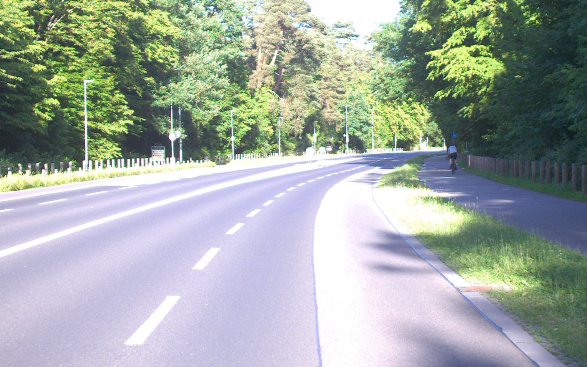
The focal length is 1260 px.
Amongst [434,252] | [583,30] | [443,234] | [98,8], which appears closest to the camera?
[434,252]

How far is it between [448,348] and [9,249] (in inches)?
411

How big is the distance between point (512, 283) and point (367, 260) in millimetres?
3253

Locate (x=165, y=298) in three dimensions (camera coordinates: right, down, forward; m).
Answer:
(-1.33, 1.18, 13.13)

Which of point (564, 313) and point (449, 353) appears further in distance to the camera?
point (564, 313)

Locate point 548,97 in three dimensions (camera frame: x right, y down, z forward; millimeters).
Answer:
(9535, -3184, 47047)

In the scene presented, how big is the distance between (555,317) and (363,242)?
29.1 feet

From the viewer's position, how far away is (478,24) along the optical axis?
74607mm

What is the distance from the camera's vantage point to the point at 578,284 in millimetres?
13547

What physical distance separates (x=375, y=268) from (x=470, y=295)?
2935 mm

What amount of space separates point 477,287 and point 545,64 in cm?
3228

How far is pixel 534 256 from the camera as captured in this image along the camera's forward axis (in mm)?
16070

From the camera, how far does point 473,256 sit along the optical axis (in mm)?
17397

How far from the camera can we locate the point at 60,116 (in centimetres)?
6568

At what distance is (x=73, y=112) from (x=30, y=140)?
510 centimetres

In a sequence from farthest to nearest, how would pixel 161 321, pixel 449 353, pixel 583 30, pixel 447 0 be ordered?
pixel 447 0 > pixel 583 30 > pixel 161 321 > pixel 449 353

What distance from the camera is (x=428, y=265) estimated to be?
16.9 m

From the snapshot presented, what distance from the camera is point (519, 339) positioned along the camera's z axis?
10428mm

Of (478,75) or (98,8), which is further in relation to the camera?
(98,8)

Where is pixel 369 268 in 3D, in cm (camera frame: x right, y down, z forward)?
(97, 107, 1598)

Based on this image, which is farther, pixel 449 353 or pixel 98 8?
pixel 98 8

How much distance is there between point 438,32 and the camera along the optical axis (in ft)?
251

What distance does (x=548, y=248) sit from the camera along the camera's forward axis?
1781cm
